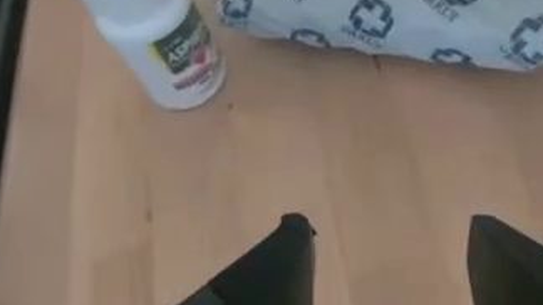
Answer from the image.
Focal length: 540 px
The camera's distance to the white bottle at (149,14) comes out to 26.9 centimetres.
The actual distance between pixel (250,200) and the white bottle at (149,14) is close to 10.2 centimetres.
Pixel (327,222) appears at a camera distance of 26.3 centimetres.
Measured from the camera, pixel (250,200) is 28.1 centimetres away.
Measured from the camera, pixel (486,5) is 25.0 centimetres away.
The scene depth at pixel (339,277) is 24.6 centimetres.
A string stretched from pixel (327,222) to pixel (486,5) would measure 13.0 centimetres.
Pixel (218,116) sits 31.6 centimetres from the camera.
